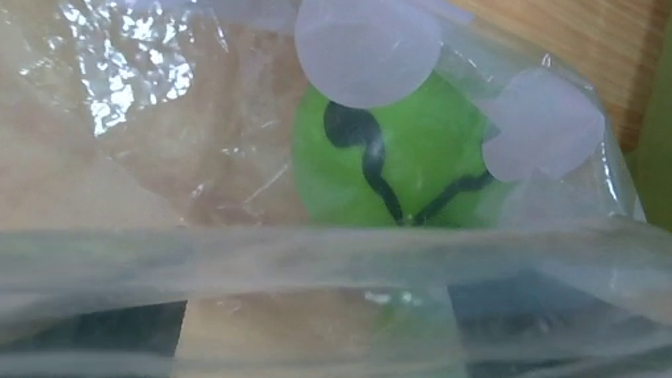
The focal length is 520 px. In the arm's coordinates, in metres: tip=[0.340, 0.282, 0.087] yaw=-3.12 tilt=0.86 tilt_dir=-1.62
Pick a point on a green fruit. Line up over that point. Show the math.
Green fruit: at (400, 163)
Going straight down, the gripper lands at: (308, 227)
Gap right in the image ≈ 0.033 m
Gap up in the image ≈ 0.024 m
Image right, in the arm's axes = (cos(yaw), sin(yaw)) = (cos(-3.12), sin(-3.12)) = (-1.000, -0.022)
Image up, in the arm's axes = (-sin(yaw), cos(yaw)) = (0.022, -1.000)
Move = gap right * image right + gap up * image up = 0.033 * (-1.000, -0.022) + 0.024 * (0.022, -1.000) = (-0.032, -0.025) m
Goal = tip + move = (0.340, 0.282) + (-0.032, -0.025) = (0.308, 0.257) m
Length of the move = sqrt((-0.032)^2 + (-0.025)^2) = 0.041 m
Already lined up (within 0.02 m)? 0.041 >= 0.02, so no
